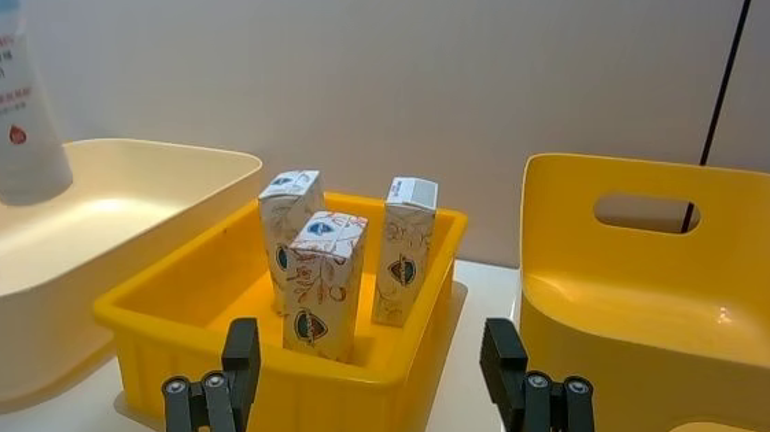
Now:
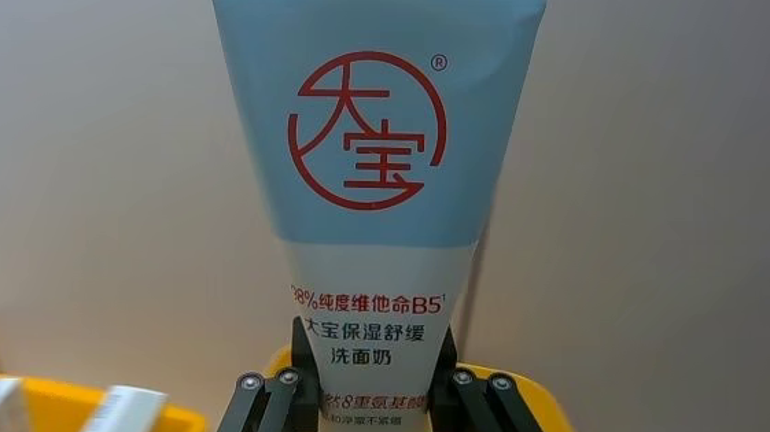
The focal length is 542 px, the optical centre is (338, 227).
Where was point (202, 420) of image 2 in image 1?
[464, 217]
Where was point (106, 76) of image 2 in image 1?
out of view
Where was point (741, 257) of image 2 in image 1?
out of view
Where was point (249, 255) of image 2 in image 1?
[493, 77]
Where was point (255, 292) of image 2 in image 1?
[498, 113]
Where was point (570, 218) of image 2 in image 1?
out of view
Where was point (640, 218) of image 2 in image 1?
out of view
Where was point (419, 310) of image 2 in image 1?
out of view
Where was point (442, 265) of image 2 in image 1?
out of view
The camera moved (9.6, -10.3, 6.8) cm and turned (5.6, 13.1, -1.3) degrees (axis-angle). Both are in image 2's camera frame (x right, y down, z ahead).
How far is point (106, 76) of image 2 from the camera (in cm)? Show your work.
Same point in image 1: out of view, so can't triangulate
Depth by eye: about 40.5 cm
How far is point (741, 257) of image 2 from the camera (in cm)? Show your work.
Same point in image 1: out of view, so can't triangulate
Depth by eye: about 36.7 cm
